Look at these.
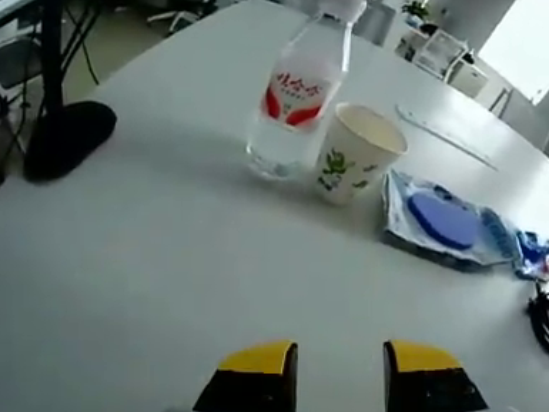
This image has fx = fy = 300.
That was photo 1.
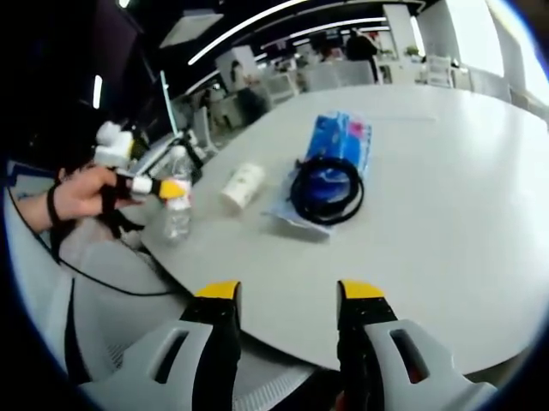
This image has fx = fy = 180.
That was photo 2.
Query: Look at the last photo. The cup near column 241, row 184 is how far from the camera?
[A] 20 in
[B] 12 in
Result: B
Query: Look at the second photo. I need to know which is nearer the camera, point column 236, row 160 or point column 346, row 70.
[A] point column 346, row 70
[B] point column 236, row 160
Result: B
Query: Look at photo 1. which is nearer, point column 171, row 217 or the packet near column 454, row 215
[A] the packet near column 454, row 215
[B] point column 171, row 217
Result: B
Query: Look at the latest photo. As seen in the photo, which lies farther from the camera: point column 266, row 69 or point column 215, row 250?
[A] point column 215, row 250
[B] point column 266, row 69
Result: B
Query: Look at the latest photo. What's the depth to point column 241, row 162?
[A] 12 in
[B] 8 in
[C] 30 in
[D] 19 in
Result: D
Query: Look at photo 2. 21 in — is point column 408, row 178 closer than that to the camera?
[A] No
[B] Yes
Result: B
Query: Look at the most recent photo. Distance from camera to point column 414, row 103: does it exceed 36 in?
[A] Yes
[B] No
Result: B
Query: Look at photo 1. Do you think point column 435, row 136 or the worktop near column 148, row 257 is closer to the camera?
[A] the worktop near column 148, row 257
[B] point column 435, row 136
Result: A
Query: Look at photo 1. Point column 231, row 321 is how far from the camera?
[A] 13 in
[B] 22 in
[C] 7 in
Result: C
